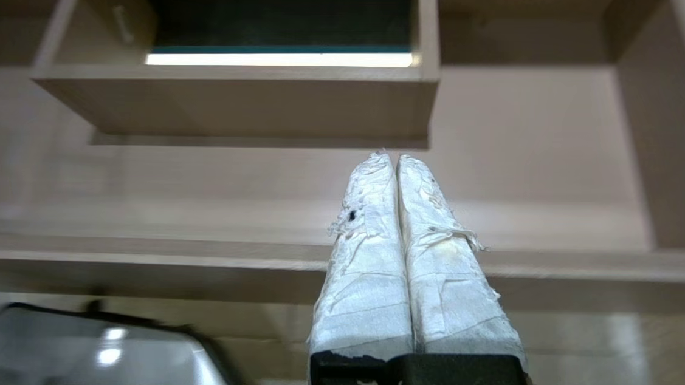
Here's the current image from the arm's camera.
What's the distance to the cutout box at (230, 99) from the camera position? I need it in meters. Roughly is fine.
about 0.43 metres

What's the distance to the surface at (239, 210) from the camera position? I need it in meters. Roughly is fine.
about 0.47 metres

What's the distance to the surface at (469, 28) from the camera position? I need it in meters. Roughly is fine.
about 0.55 metres

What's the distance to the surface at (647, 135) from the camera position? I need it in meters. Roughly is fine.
about 0.43 metres

